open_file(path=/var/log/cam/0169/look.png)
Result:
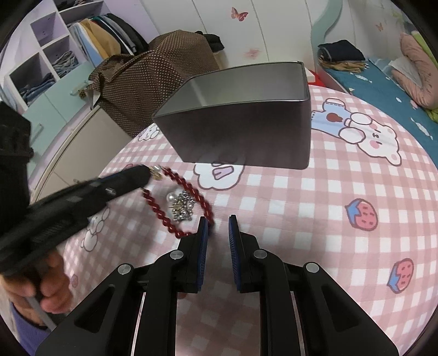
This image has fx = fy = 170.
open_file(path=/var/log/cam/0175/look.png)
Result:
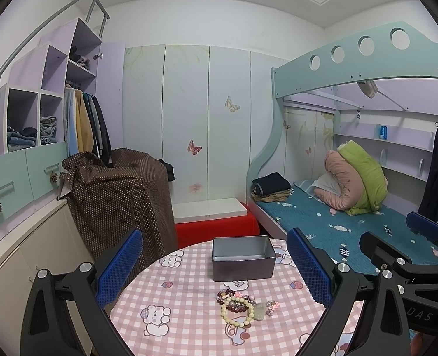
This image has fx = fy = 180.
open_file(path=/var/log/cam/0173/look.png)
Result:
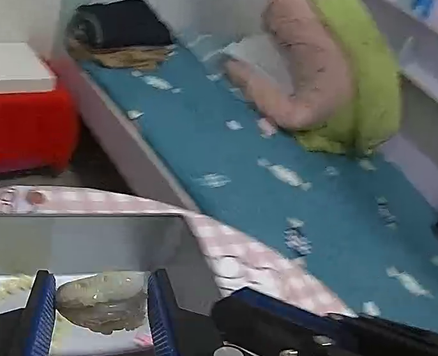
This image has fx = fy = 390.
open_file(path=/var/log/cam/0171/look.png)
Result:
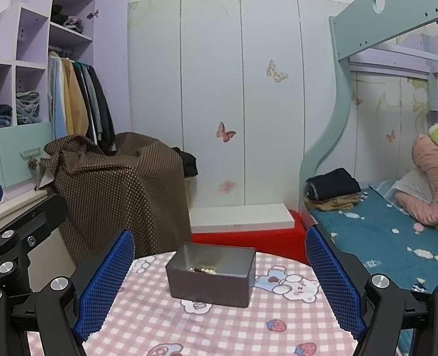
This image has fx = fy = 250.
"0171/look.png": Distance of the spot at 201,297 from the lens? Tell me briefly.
Depth: 16.1 inches.
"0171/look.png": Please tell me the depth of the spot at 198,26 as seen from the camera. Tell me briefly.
Looks like 57.6 inches.
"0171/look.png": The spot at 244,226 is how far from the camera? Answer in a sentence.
The spot at 244,226 sits about 57.3 inches away.
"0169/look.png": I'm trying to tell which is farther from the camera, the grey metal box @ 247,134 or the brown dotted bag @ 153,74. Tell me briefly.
Looks like the brown dotted bag.
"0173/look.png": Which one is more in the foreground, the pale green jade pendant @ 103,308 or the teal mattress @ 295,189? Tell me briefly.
Going with the pale green jade pendant.
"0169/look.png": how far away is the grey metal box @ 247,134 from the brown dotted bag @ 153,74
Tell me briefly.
About 25.2 inches apart.
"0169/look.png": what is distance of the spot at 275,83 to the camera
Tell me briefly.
Roughly 6.4 inches.
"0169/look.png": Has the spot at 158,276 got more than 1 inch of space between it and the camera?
Yes
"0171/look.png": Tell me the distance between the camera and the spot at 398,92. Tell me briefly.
58.1 inches or so.
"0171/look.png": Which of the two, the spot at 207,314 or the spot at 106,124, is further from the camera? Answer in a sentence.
It would be the spot at 106,124.
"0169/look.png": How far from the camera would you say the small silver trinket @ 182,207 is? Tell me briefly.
About 6.3 inches.
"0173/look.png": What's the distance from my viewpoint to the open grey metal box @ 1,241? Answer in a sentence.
That's 8.5 inches.
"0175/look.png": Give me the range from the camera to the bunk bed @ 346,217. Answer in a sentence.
The camera is 45.4 inches from the bunk bed @ 346,217.
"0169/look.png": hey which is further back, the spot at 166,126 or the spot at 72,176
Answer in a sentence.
The spot at 72,176 lies farther out.
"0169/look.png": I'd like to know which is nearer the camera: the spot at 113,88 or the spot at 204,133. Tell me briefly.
Should be the spot at 204,133.
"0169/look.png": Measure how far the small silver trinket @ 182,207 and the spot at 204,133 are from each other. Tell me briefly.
Roughly 2.8 inches in a straight line.
